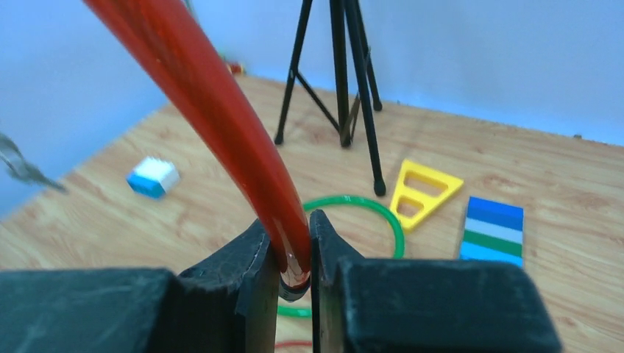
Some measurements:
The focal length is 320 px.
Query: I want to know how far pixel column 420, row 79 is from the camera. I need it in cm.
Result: roughly 61.7 centimeters
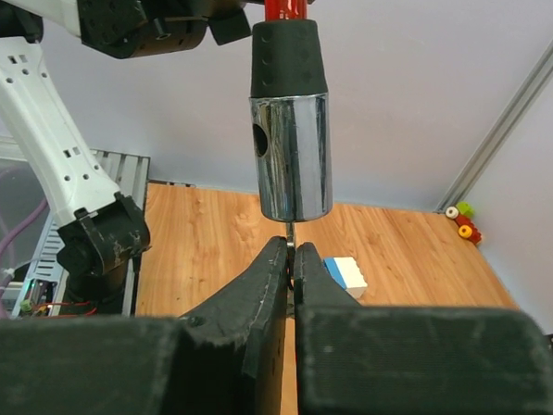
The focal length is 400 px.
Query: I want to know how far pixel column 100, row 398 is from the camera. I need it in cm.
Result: roughly 3.1 centimeters
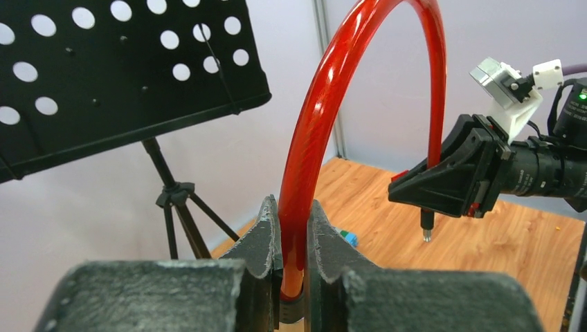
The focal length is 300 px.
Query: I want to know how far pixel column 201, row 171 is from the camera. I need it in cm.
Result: roughly 76.6 centimeters
